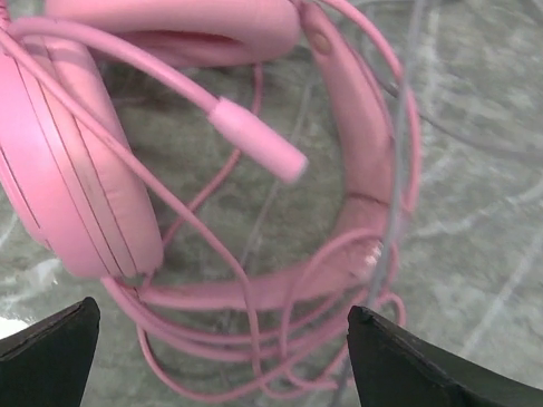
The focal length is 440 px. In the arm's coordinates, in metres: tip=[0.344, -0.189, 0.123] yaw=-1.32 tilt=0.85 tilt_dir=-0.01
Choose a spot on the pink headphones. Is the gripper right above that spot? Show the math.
Pink headphones: pixel (74, 180)
Spot straight below the gripper: (191, 288)
Error right in the picture ~ -0.048 m
Error up in the picture ~ 0.044 m
Picture right, in the arm's axes = (cos(yaw), sin(yaw)) = (cos(-1.32), sin(-1.32)) = (0.248, -0.969)
Picture up, in the arm's axes = (-sin(yaw), cos(yaw)) = (0.969, 0.248)
Move = error right * picture right + error up * picture up = -0.048 * (0.248, -0.969) + 0.044 * (0.969, 0.248) = (0.031, 0.057) m
Goal = tip + move = (0.344, -0.189) + (0.031, 0.057) = (0.375, -0.132) m
Distance to move = sqrt(0.031**2 + 0.057**2) = 0.065 m
Lined up (within 0.02 m)? 0.065 >= 0.02, so no
